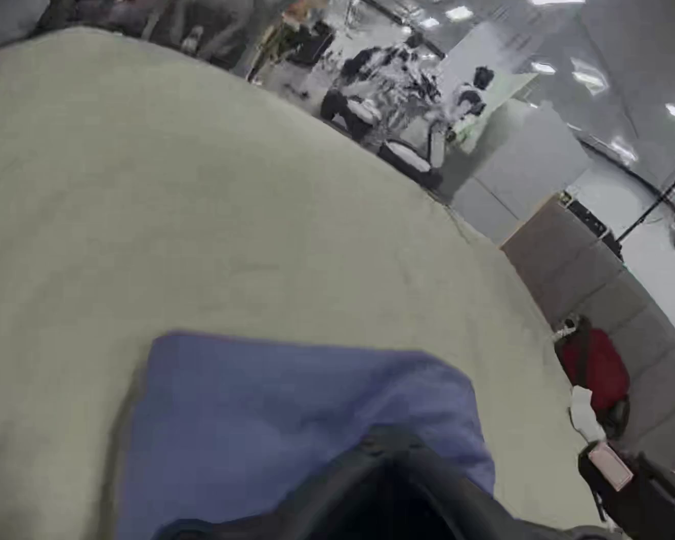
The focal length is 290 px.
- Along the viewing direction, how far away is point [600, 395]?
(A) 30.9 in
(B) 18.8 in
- B
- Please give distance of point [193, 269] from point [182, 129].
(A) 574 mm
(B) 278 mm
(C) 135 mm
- B
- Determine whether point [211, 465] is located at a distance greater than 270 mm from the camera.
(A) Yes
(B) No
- B
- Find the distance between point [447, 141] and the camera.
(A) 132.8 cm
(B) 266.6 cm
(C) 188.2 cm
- B
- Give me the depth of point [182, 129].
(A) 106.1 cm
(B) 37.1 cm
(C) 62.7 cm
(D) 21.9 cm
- B
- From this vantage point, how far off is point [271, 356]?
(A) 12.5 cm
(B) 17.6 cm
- B
